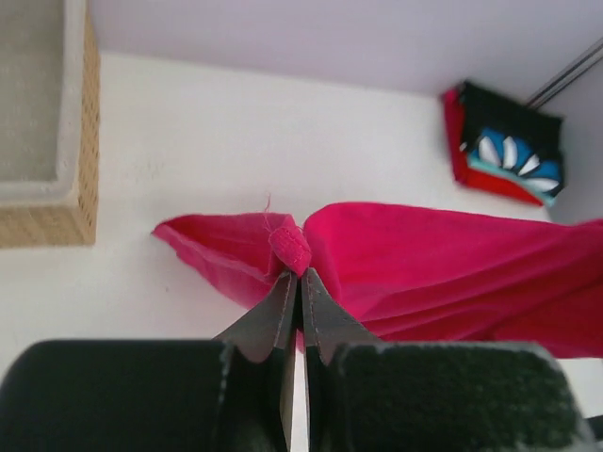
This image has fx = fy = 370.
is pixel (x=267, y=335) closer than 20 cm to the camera Yes
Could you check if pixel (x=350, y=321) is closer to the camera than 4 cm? No
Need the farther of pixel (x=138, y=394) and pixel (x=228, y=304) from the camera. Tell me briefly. Pixel (x=228, y=304) is the more distant one.
